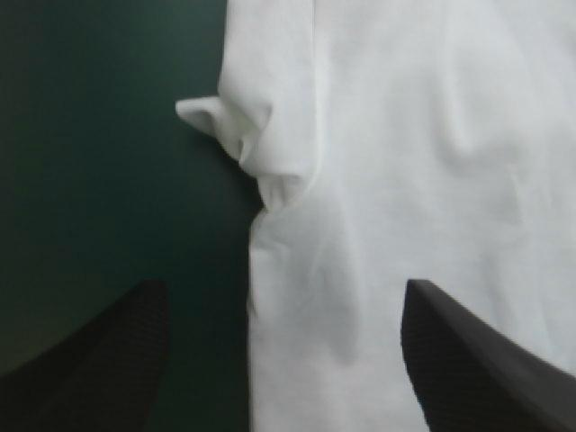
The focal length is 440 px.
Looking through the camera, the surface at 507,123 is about 19.9 centimeters away.
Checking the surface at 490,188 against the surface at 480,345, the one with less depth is the surface at 480,345.
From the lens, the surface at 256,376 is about 17.5 centimeters away.
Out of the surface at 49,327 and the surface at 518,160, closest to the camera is the surface at 49,327.
